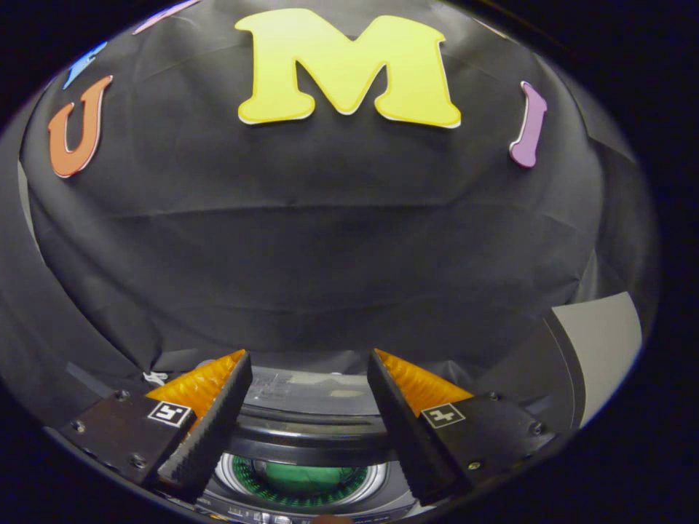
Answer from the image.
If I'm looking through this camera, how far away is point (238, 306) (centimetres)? 44.6
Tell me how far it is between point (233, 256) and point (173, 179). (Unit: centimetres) 19.1
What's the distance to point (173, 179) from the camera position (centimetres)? 27.0
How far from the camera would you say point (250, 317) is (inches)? 18.4
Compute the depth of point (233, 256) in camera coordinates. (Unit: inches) 14.8
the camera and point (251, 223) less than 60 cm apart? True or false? True.
